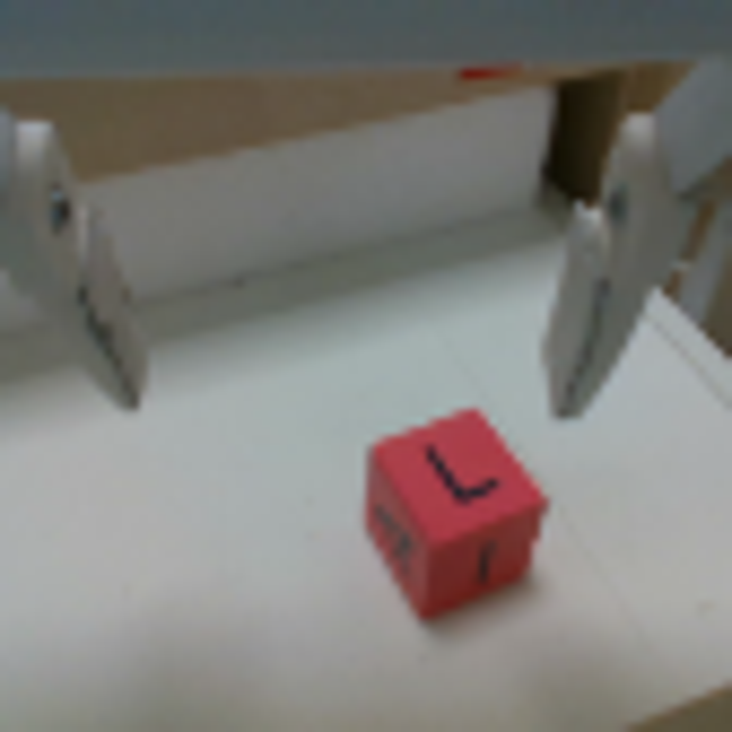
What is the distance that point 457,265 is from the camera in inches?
13.60

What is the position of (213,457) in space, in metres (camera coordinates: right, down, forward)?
(-0.049, 0.028, 0.279)

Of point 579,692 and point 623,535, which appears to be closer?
point 579,692

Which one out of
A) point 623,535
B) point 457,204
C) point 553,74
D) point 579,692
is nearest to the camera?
point 579,692

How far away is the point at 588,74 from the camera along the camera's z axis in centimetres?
33.7

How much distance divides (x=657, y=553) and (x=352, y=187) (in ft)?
0.53

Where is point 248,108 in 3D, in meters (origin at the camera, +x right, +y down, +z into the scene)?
(-0.036, -0.075, 0.266)

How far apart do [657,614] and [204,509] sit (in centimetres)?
12.9

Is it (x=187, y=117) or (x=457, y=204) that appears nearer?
(x=187, y=117)

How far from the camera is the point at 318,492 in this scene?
27.1 centimetres

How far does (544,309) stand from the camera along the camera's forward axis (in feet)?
1.08

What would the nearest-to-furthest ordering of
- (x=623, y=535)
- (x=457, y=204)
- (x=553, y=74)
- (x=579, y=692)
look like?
(x=579, y=692), (x=623, y=535), (x=553, y=74), (x=457, y=204)

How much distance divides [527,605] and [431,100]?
0.517 feet

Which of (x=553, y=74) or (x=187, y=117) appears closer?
(x=187, y=117)

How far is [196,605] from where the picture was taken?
24.5 centimetres

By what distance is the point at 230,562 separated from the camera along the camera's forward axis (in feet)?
0.83

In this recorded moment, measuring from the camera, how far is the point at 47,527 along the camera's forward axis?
260 mm

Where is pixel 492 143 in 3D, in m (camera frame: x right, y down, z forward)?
(0.044, -0.083, 0.342)

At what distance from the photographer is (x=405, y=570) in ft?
0.79

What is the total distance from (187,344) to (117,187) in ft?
0.18

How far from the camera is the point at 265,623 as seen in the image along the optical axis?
242mm

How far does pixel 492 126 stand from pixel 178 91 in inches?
5.04

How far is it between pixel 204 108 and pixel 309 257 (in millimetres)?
92
